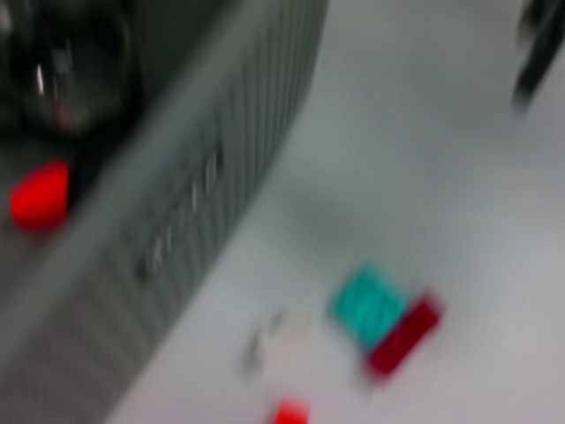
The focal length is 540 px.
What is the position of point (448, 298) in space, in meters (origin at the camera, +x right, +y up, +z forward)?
(0.095, -0.045, 0.298)

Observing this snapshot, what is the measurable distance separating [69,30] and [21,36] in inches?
1.02

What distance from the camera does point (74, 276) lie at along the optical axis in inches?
6.02

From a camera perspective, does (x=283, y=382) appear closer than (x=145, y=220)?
No

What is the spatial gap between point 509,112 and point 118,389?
0.280 m

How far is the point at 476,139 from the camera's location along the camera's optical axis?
336mm

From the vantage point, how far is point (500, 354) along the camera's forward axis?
28.9 cm

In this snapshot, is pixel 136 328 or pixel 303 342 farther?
pixel 303 342

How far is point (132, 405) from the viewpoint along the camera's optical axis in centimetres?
26.8

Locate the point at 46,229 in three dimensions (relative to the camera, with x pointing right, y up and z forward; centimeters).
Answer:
(-12.0, -0.7, 28.2)

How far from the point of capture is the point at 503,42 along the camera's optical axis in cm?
36.3

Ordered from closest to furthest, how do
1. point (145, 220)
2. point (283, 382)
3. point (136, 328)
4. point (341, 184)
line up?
point (145, 220), point (136, 328), point (283, 382), point (341, 184)

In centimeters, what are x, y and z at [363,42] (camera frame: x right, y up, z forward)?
(5.7, 11.5, 35.8)

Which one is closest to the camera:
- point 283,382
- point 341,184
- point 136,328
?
point 136,328

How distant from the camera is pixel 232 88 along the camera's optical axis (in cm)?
19.9

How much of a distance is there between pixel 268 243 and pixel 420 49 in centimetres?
16.9

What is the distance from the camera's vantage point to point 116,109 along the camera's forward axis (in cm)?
29.9

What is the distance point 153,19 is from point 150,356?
0.206 metres

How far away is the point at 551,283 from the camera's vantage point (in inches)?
11.99

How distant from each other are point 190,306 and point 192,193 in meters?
0.098

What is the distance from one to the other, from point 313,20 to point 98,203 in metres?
0.181

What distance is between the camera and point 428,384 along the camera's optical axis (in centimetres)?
28.1
